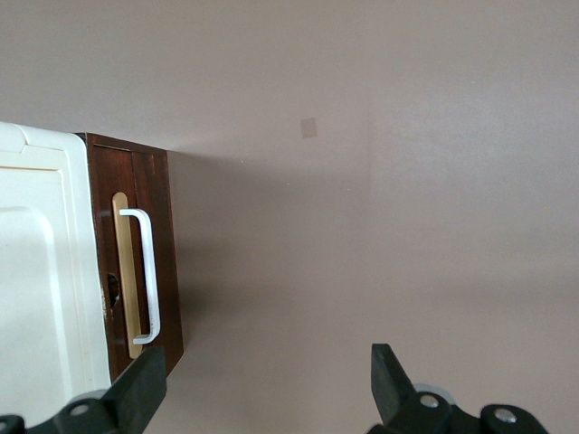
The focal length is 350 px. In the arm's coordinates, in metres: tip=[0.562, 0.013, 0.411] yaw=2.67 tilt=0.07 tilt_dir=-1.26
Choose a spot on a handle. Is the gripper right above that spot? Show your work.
Handle: at (150, 276)
Spot straight below the gripper: (295, 225)
Gap right in the picture ≈ -0.171 m
Gap up in the picture ≈ -0.042 m
Picture right, in the arm's axes = (cos(yaw), sin(yaw)) = (cos(2.67), sin(2.67)) = (-0.891, 0.454)
Picture up, in the arm's axes = (-sin(yaw), cos(yaw)) = (-0.454, -0.891)
Move = gap right · picture right + gap up · picture up = -0.171 · (-0.891, 0.454) + (-0.042) · (-0.454, -0.891) = (0.171, -0.040) m
Target = tip + move = (0.562, 0.013) + (0.171, -0.040) = (0.733, -0.027) m
Length of the move = √(0.171² + (-0.040)²) = 0.176 m
Lined up (within 0.02 m)? 0.176 ≥ 0.02, so no
